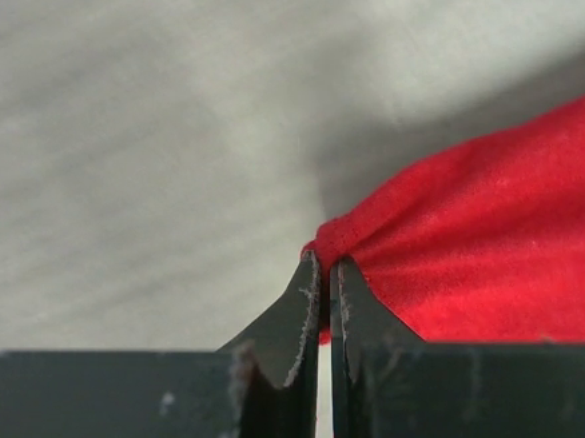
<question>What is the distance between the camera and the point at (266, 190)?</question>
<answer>About 183mm</answer>
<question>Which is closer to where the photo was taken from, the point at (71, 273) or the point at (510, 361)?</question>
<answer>The point at (510, 361)</answer>
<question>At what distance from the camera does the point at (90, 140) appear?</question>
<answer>About 188mm</answer>
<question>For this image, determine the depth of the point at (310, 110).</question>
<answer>About 171mm</answer>
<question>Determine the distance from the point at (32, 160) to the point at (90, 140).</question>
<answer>About 24mm</answer>
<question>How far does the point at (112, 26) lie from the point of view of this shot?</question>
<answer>About 173mm</answer>
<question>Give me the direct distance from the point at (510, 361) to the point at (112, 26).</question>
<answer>About 173mm</answer>
